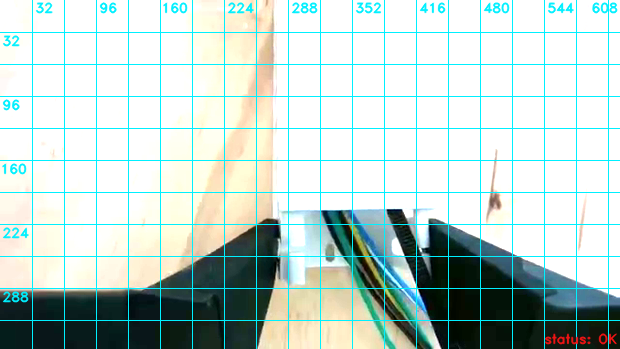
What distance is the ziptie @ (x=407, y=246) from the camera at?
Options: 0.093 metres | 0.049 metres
0.093 metres
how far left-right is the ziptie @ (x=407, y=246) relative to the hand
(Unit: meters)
Right by 0.018 metres.
